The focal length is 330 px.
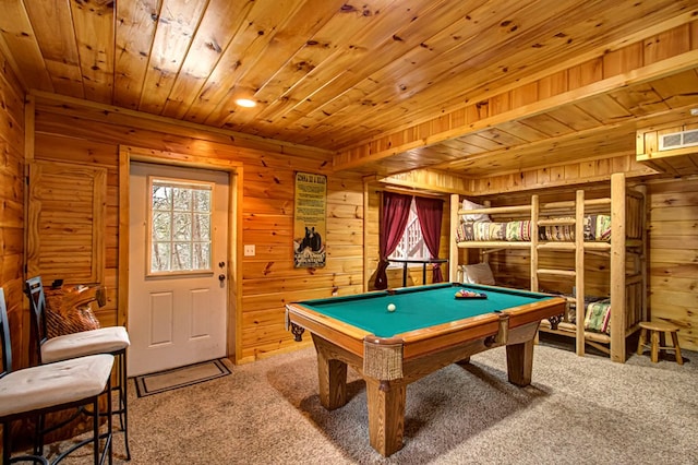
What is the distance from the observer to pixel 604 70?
6.07ft

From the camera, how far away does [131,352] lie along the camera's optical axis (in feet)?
9.81

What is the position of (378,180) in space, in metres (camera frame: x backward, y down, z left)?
(-4.43, -0.70, -0.41)

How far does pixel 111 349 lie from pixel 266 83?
1.95 metres

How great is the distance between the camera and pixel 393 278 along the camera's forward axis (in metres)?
4.82

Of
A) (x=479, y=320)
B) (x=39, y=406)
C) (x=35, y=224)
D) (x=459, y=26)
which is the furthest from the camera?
(x=35, y=224)

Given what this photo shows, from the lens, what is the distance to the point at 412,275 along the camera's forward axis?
505cm

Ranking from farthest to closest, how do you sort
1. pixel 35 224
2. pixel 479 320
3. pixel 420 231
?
1. pixel 420 231
2. pixel 35 224
3. pixel 479 320

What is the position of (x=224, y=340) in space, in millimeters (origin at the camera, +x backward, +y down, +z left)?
(-3523, 1160, 1349)

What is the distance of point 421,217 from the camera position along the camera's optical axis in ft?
17.3

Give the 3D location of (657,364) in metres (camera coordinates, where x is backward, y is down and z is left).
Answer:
(-3.31, 1.34, -3.13)

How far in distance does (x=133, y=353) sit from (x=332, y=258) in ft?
7.20

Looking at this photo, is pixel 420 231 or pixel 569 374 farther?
pixel 420 231

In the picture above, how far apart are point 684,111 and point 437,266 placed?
133 inches

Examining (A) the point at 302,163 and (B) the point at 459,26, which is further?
(A) the point at 302,163

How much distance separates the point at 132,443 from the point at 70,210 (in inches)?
70.7

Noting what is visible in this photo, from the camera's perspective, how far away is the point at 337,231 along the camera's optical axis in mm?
4082

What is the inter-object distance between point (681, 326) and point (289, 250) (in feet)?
15.4

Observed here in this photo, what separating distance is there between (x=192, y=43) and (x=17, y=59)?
3.85 ft

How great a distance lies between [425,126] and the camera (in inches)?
114

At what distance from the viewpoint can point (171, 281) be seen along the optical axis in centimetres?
318

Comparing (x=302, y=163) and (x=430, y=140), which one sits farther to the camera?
(x=302, y=163)

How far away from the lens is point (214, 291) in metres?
3.44
